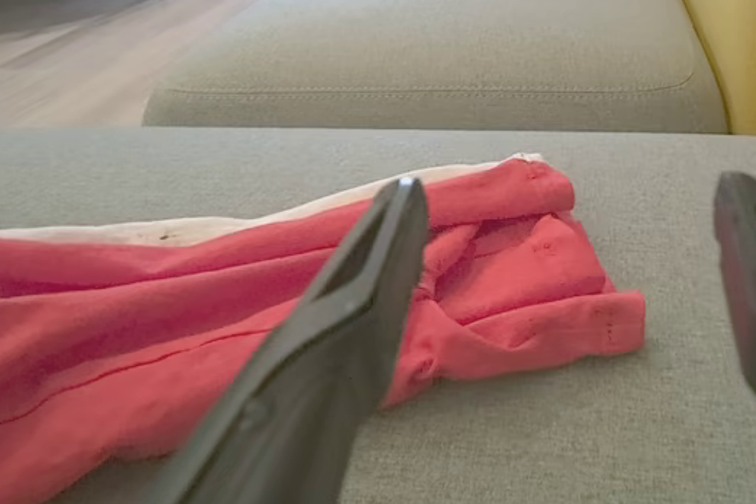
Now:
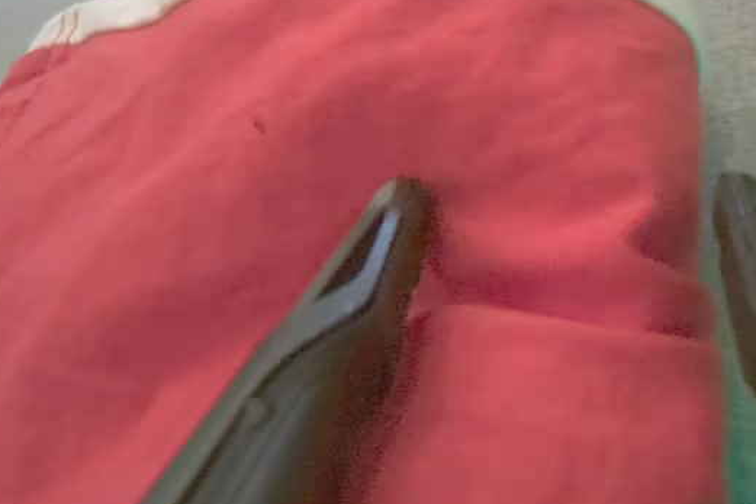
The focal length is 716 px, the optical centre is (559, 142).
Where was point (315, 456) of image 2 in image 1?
on the gripper
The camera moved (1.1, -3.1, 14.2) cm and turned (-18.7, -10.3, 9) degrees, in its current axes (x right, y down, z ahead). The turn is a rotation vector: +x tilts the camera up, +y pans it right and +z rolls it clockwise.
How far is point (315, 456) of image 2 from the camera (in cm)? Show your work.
In image 1: it moves with the camera, so can't triangulate
Depth ≈ 7.0 cm
